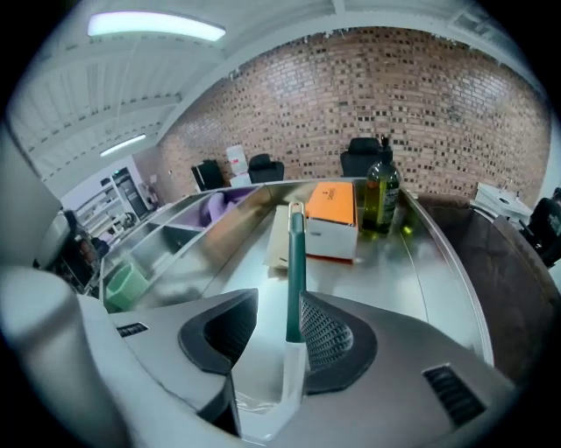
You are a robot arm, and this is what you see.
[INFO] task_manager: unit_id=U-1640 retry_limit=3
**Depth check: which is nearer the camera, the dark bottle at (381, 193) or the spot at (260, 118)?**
The dark bottle at (381, 193), it seems.

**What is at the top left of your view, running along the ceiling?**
It is a long, bright ceiling light.

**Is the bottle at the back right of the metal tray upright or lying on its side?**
Upright.

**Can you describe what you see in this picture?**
A gripper holds a slim dark green object over a metal tray with a box and a bottle in it, in a room with a brick wall and office chairs.

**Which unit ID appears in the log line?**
U-1640

